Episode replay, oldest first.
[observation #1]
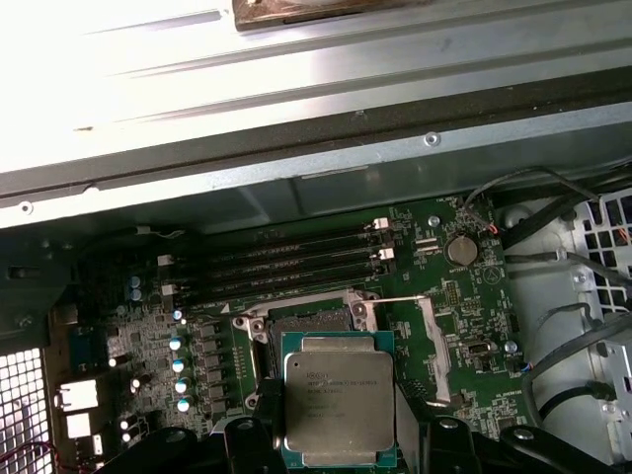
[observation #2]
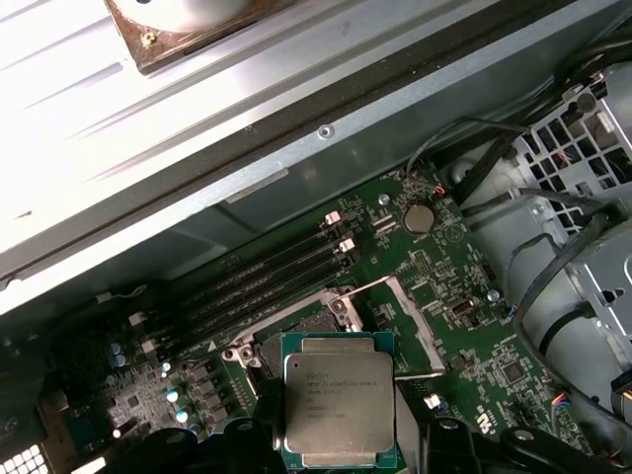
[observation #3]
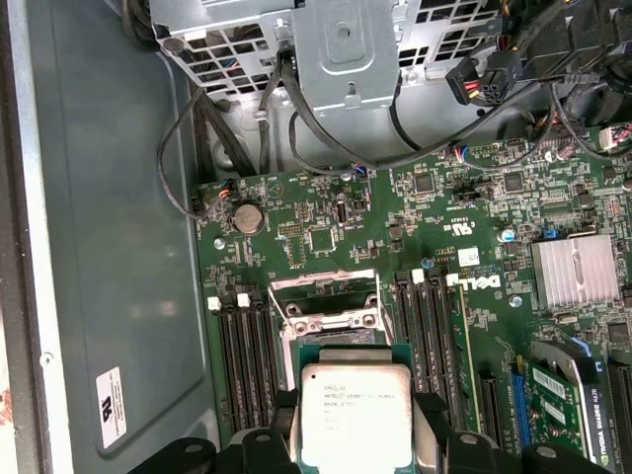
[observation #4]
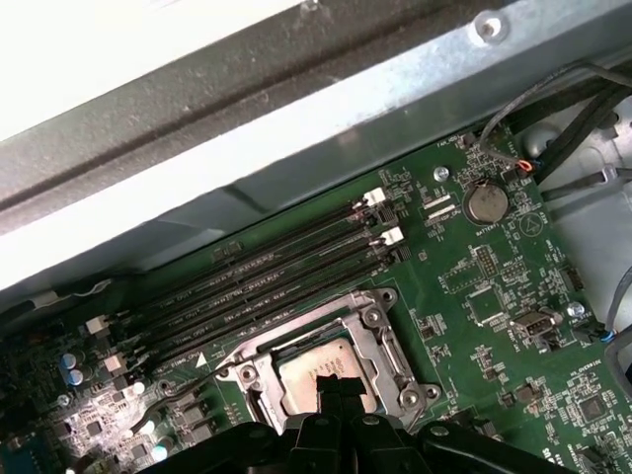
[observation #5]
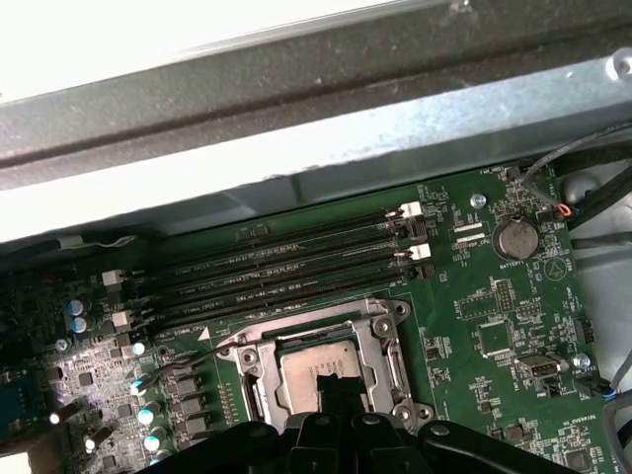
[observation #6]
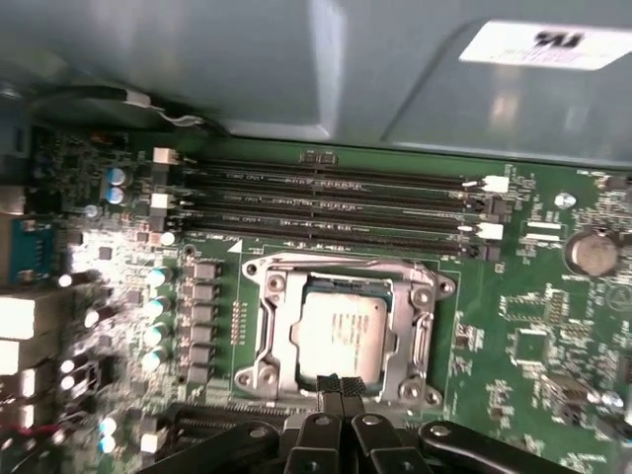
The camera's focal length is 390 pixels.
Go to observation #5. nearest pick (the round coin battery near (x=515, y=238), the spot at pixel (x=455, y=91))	The spot at pixel (x=455, y=91).
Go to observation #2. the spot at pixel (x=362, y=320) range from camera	27.1 centimetres.
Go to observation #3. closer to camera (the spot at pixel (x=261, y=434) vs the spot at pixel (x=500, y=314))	The spot at pixel (x=261, y=434).
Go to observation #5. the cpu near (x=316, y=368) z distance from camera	19.5 centimetres.
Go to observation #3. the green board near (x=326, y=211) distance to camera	27.0 centimetres.
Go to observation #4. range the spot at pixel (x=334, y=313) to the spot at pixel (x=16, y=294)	13.5 centimetres.
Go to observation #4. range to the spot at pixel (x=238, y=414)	20.3 centimetres.
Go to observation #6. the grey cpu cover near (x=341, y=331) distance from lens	18.5 centimetres.
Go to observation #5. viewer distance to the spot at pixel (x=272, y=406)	19.6 centimetres.
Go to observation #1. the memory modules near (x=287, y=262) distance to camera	27.4 centimetres.
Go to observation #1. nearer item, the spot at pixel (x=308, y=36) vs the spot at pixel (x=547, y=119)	The spot at pixel (x=547, y=119).
